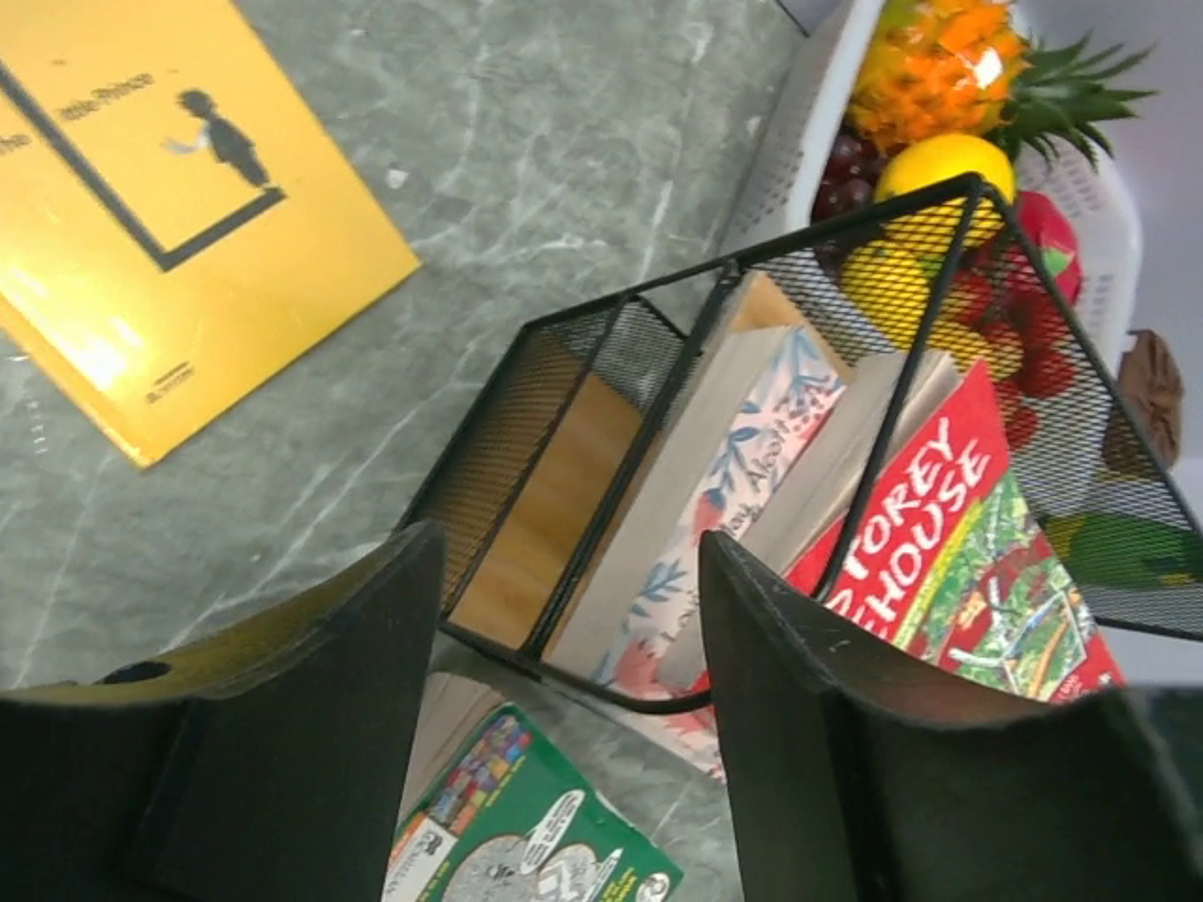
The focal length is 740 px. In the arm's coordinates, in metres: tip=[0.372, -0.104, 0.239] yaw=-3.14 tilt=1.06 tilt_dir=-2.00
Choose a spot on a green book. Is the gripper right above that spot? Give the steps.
Green book: at (502, 822)
Where the gripper would land: (294, 506)
Gap right in the image ≈ 0.083 m
Gap up in the image ≈ -0.144 m
Image right, in the arm's axes = (cos(yaw), sin(yaw)) = (cos(-3.14), sin(-3.14)) = (-1.000, -0.002)
Image up, in the arm's axes = (-sin(yaw), cos(yaw)) = (0.002, -1.000)
Move = gap right * image right + gap up * image up = 0.083 * (-1.000, -0.002) + (-0.144) * (0.002, -1.000) = (-0.083, 0.144) m
Goal = tip + move = (0.372, -0.104) + (-0.083, 0.144) = (0.289, 0.040) m
Distance to move = sqrt((-0.083)^2 + 0.144^2) = 0.166 m
Lined up (within 0.02 m)? 0.166 >= 0.02, so no
